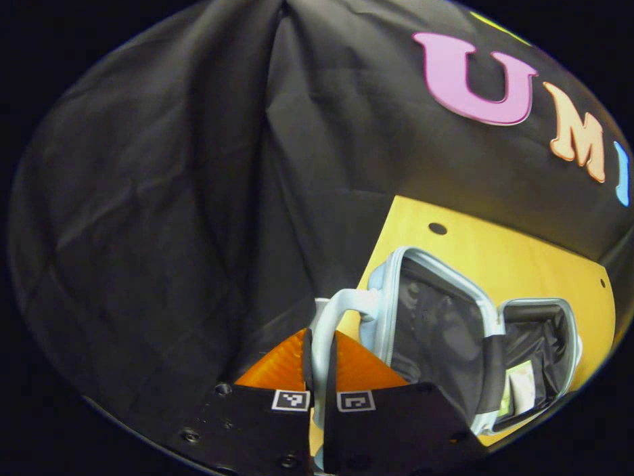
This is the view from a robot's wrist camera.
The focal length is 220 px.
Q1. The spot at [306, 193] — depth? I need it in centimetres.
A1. About 67.8 cm from the camera.

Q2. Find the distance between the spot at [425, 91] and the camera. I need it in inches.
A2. Roughly 14.5 in.

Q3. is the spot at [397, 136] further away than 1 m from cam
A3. No.

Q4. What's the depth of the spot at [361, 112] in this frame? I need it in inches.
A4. 19.1 in, roughly.

